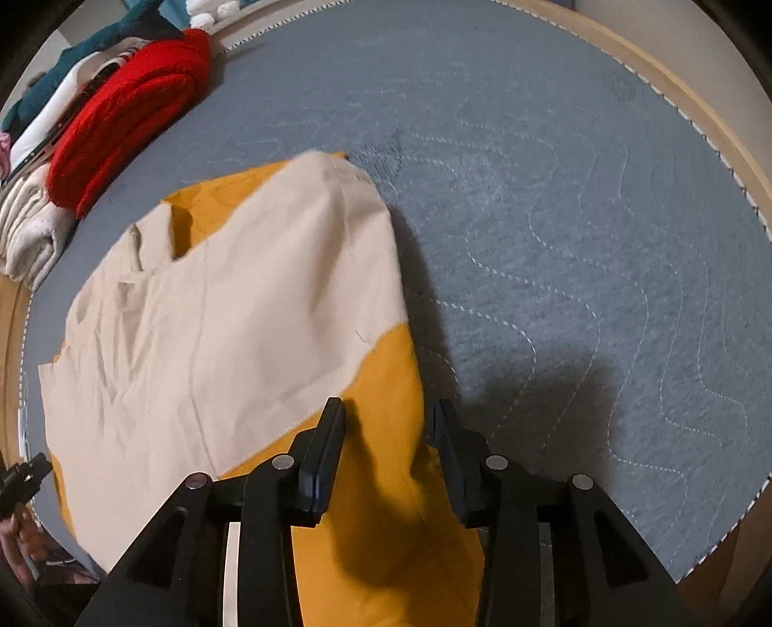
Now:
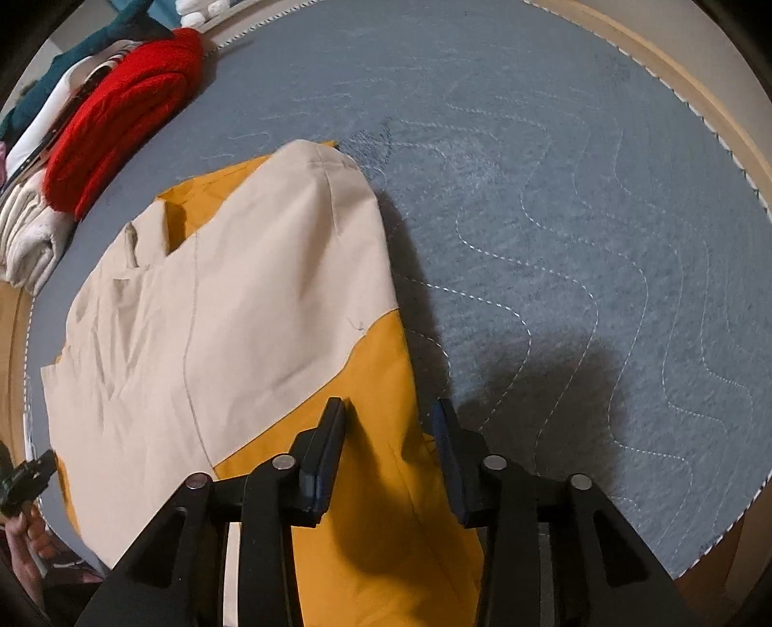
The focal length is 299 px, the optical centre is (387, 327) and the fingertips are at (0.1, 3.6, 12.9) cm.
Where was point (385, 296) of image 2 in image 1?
[395, 309]
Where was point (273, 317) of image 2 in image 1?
[284, 327]
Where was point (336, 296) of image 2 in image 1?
[346, 309]
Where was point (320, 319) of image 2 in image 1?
[331, 332]
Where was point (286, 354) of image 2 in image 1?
[297, 366]
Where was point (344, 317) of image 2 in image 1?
[354, 329]
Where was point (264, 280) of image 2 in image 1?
[275, 290]
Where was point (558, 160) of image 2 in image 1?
[565, 180]
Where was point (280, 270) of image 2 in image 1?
[292, 282]
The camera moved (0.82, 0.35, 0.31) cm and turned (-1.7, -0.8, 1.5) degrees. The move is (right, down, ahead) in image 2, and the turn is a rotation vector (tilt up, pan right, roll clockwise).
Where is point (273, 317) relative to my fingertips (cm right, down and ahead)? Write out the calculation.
Same point in image 1: (284, 327)
Lens distortion: too large to triangulate
Depth by eye: about 14.0 cm
Right of the camera: about -5.6 cm
Down from the camera: about -0.5 cm
From the fingertips = (right, down, depth) - fingertips = (-5.6, -0.5, 14.0) - (0.1, 3.6, 12.9) = (-5.7, -4.1, 1.1) cm
Between the fingers? no
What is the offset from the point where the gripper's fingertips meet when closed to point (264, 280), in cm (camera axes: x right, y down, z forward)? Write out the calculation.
Same point in image 1: (275, 290)
Lens distortion: too large to triangulate
Depth by eye: about 14.3 cm
Right of the camera: about -6.3 cm
Down from the camera: about -2.4 cm
From the fingertips = (right, down, depth) - fingertips = (-6.3, -2.4, 14.3) - (0.1, 3.6, 12.9) = (-6.4, -6.0, 1.4) cm
Between the fingers? no
